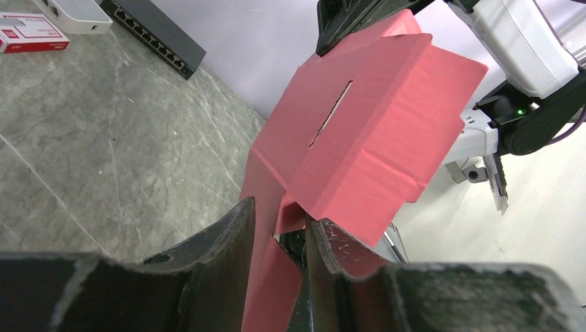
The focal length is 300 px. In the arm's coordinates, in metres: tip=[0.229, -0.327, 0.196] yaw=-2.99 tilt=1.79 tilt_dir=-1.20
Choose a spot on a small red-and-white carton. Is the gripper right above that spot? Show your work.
Small red-and-white carton: pixel (29, 34)
Where the gripper would land: (280, 202)
Gap right in the picture ~ -0.216 m
Gap up in the picture ~ 0.208 m
Picture right, in the arm's axes = (cos(yaw), sin(yaw)) = (cos(-2.99), sin(-2.99)) = (-0.989, -0.151)
Picture up, in the arm's axes = (-sin(yaw), cos(yaw)) = (0.151, -0.989)
Move = gap right * picture right + gap up * picture up = -0.216 * (-0.989, -0.151) + 0.208 * (0.151, -0.989) = (0.245, -0.173) m
New position = tip + move = (0.229, -0.327) + (0.245, -0.173) = (0.474, -0.500) m
Distance to move = sqrt(0.245**2 + (-0.173)**2) = 0.300 m
Lined up (within 0.02 m)? 0.300 >= 0.02, so no
